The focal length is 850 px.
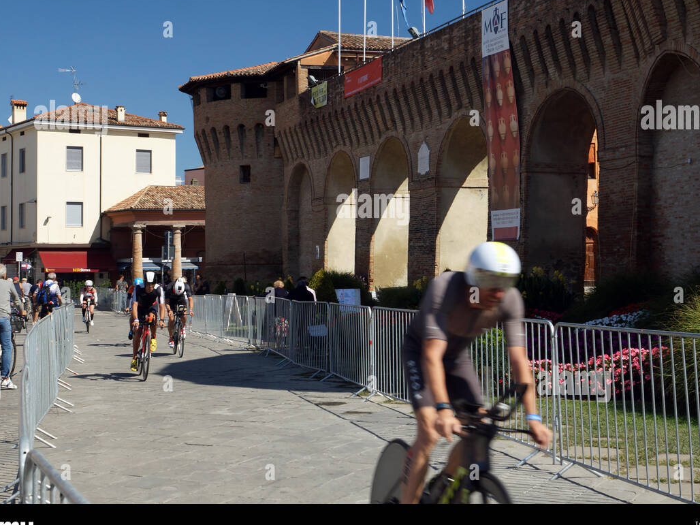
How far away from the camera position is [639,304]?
636 inches

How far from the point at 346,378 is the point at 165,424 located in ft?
13.2

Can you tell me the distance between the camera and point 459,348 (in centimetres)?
459

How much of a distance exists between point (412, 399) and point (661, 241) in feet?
51.4

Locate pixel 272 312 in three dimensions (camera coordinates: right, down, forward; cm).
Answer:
(-157, 101, 1744)

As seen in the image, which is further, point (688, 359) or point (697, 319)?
point (697, 319)

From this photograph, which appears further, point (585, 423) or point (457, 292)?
point (585, 423)

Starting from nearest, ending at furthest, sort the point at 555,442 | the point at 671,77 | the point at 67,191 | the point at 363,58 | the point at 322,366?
the point at 555,442
the point at 322,366
the point at 671,77
the point at 363,58
the point at 67,191

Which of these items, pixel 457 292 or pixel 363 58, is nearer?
pixel 457 292

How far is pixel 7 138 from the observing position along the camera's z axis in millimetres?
55230

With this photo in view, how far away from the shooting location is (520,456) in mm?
8020

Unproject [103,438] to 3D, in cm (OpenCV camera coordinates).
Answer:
(-251, 179, 884)

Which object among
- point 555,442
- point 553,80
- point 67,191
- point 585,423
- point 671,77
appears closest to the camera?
point 555,442

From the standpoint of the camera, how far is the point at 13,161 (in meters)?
54.5

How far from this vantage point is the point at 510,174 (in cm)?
2330

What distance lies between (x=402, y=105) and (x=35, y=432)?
22.5 m

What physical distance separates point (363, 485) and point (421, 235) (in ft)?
72.5

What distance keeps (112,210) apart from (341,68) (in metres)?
20.3

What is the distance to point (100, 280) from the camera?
174 ft

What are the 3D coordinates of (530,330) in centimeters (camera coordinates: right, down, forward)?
(181, 68, 852)

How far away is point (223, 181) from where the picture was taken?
4338cm

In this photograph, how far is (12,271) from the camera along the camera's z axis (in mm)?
53622

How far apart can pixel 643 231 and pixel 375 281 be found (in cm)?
1522
